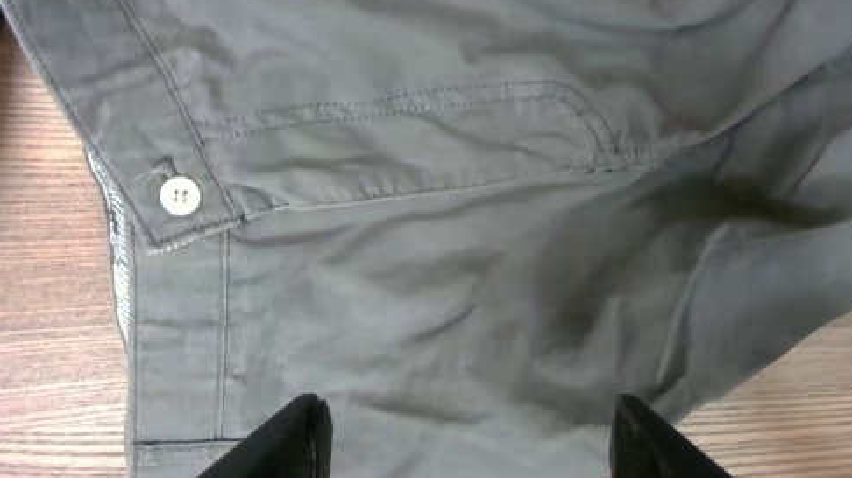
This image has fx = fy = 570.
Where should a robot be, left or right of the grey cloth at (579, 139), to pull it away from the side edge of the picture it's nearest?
Left.
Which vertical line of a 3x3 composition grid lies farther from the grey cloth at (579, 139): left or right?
Left.
